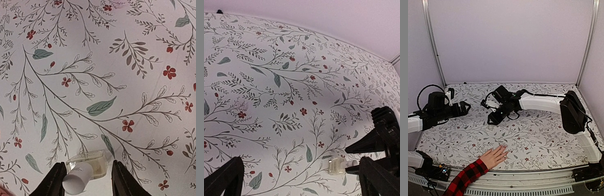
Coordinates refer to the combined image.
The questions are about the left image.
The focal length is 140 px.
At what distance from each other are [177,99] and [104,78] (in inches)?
3.48

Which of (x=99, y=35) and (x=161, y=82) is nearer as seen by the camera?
(x=161, y=82)

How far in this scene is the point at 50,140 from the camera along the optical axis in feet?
0.495

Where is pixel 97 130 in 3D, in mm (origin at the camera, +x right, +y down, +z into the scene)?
(0, 35, 147)

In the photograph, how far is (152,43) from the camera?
0.158m

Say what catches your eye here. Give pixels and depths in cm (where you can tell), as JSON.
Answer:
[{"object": "flowered table", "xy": [77, 61], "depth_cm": 16.6}, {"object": "small clear bottle", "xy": [91, 163]}]

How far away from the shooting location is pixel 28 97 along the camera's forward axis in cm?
16.6

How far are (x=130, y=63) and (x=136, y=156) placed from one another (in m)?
0.104

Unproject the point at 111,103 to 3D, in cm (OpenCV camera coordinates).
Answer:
(1.4, 0.6, 15.1)

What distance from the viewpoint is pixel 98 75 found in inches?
6.25

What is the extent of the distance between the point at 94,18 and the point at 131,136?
0.163m

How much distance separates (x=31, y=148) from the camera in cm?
15.2

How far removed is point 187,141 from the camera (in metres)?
0.130

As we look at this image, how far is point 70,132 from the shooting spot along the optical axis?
15.0cm

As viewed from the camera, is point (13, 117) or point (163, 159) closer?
point (163, 159)

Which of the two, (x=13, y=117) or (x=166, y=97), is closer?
(x=166, y=97)

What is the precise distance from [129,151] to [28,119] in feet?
0.414

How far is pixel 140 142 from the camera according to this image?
5.44 inches
